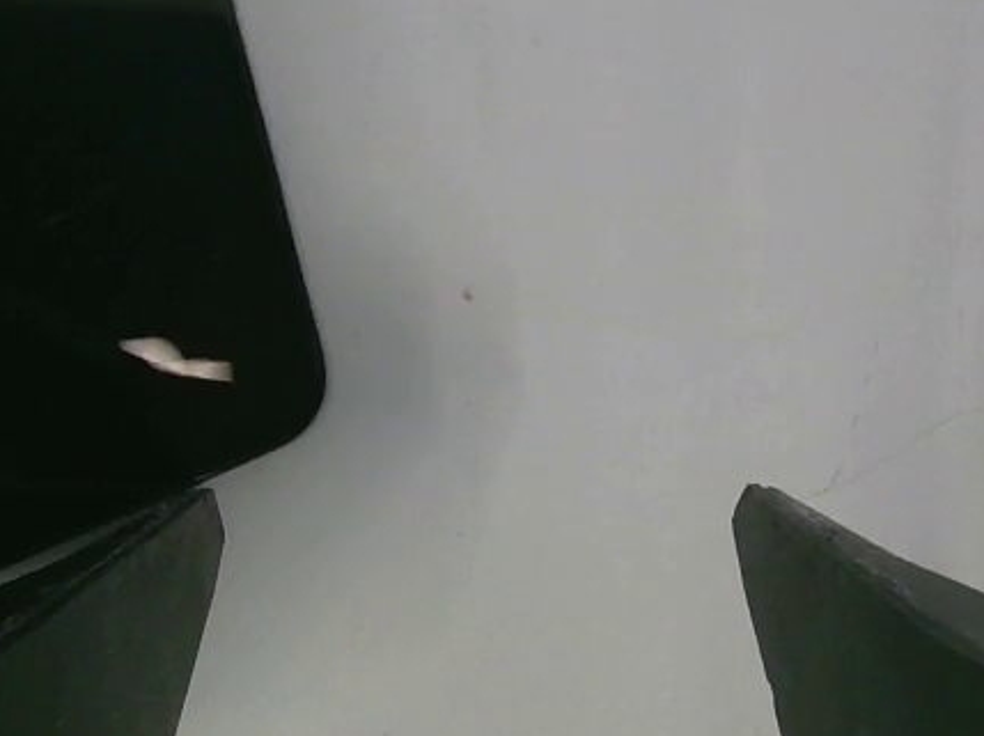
Question: L/R offset to the phone at (12, 212) from the tips? Use a full sentence.
Answer: In the left-right direction, the phone at (12, 212) is displaced from the claw by 6.5 centimetres to the left.

Question: Does the TCP fall short of the phone at (12, 212) after 3.5 centimetres along its heading? True or false?
Answer: false

